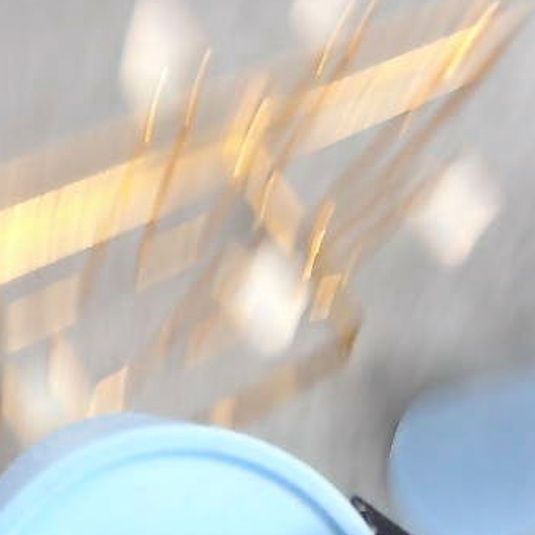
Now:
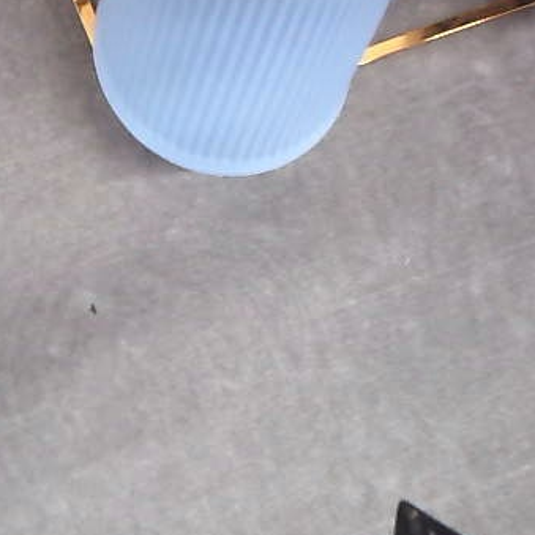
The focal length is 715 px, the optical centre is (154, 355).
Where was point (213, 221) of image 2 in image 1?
out of view
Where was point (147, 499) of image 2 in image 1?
out of view
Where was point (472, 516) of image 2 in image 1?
out of view
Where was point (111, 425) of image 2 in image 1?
out of view
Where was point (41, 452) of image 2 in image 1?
out of view
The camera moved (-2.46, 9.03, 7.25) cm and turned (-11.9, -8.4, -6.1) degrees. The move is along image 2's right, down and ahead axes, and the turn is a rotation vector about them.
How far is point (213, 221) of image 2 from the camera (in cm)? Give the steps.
In image 1: out of view, so can't triangulate
Depth by eye ~ 27.5 cm
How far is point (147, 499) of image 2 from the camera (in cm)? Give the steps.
In image 1: out of view, so can't triangulate
Depth by eye ~ 26.1 cm
